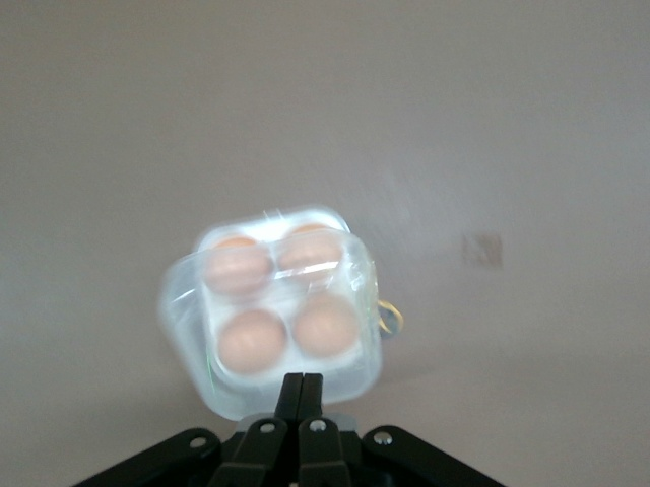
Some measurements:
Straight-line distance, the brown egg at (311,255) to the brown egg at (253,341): 6.1 cm.
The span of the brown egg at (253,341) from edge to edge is 4.0 cm.
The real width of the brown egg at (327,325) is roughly 3.9 cm.
